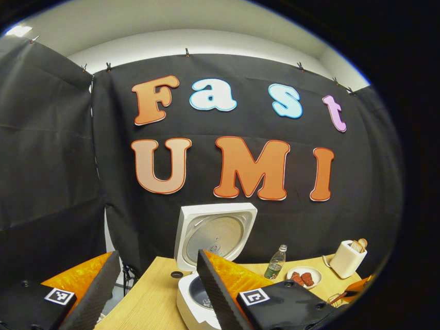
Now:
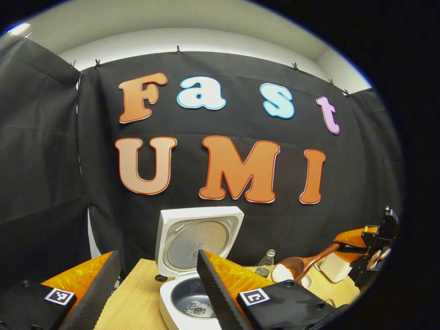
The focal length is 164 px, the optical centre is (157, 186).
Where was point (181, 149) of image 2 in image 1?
[195, 149]
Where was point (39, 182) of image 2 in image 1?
[59, 183]
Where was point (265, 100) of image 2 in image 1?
[273, 100]
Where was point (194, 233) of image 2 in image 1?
[211, 229]
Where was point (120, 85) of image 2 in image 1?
[134, 88]
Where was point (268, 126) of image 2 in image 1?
[277, 125]
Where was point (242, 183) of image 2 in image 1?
[254, 182]
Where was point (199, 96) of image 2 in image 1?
[210, 98]
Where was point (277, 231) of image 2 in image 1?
[289, 227]
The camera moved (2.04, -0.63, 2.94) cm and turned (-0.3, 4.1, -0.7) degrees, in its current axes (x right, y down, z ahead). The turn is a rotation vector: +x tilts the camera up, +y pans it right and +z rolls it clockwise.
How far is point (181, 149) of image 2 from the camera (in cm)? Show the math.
Match in image 1: (195, 149)
Lens distortion: too large to triangulate
Depth by eye ≈ 70.6 cm
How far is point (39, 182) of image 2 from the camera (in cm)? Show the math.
Match in image 1: (59, 183)
Lens distortion: too large to triangulate
Depth by eye ≈ 55.6 cm
